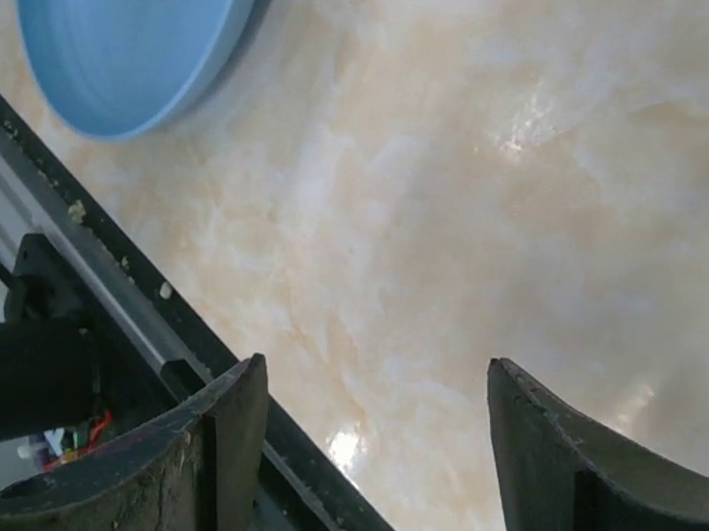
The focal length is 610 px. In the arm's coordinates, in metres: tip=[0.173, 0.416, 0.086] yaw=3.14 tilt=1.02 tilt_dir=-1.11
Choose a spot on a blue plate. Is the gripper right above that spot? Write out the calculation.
Blue plate: pixel (131, 11)
Where the gripper would land: (505, 349)
Offset right in the image: about -0.206 m
Offset up in the image: about 0.165 m
Image right, in the arm's axes = (cos(yaw), sin(yaw)) = (cos(3.14), sin(3.14)) = (-1.000, 0.002)
Image up, in the arm's axes = (-sin(yaw), cos(yaw)) = (-0.002, -1.000)
Move = offset right * image right + offset up * image up = -0.206 * (-1.000, 0.002) + 0.165 * (-0.002, -1.000) = (0.206, -0.165) m
New position = tip + move = (0.173, 0.416) + (0.206, -0.165) = (0.379, 0.251) m
Distance to move = sqrt(0.206^2 + (-0.165)^2) = 0.264 m
Lined up (within 0.02 m)? 0.264 >= 0.02, so no
